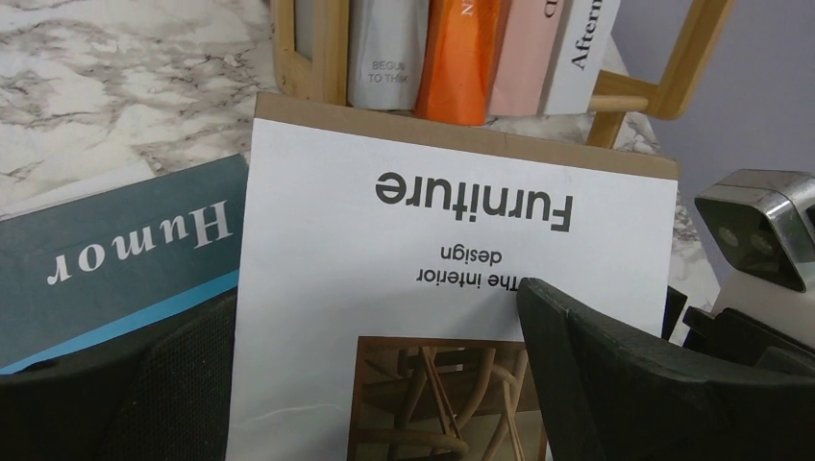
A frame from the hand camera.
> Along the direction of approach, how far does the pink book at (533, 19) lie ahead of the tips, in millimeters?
167mm
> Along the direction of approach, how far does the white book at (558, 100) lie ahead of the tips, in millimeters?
172mm
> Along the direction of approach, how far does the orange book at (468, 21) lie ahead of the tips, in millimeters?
139mm
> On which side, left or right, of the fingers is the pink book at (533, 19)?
right
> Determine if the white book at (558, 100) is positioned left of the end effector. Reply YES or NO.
NO
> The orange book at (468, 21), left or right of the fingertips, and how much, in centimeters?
right 3.8cm
